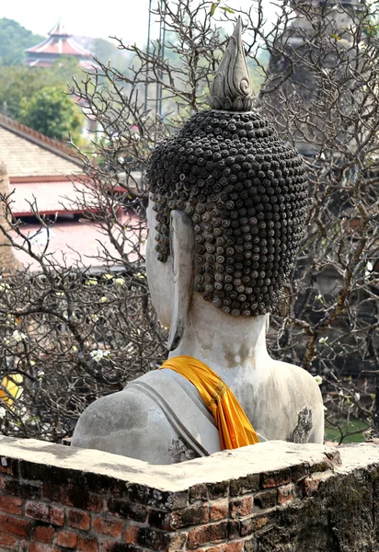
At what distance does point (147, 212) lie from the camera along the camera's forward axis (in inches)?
146

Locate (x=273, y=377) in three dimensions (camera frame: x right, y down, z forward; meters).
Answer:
(0.33, 0.40, 3.68)

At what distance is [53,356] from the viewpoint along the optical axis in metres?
7.30

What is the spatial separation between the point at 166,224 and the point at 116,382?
3.41m

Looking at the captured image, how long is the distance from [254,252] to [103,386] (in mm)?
3884

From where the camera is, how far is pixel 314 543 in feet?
10.3

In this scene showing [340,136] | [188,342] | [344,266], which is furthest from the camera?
[340,136]

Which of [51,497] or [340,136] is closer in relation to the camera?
[51,497]

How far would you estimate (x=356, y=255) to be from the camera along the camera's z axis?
6.95 m

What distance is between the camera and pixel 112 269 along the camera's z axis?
1220 cm

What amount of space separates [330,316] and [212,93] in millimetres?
3356

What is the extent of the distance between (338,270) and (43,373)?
260 centimetres

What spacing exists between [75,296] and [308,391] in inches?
163

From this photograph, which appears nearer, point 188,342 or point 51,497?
point 51,497

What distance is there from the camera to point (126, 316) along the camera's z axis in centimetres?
734

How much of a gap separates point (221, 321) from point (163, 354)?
3.83 metres

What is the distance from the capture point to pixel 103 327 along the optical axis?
8250mm

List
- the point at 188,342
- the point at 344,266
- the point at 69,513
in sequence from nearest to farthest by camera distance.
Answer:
the point at 69,513, the point at 188,342, the point at 344,266

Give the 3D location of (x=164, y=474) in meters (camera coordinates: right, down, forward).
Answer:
(-0.08, 0.60, 2.83)

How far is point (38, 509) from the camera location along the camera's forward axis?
2.92 m

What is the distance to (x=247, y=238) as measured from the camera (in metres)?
3.42

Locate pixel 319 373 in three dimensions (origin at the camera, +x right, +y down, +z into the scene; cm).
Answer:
(121, 90, 877)

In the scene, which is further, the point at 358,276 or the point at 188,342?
the point at 358,276
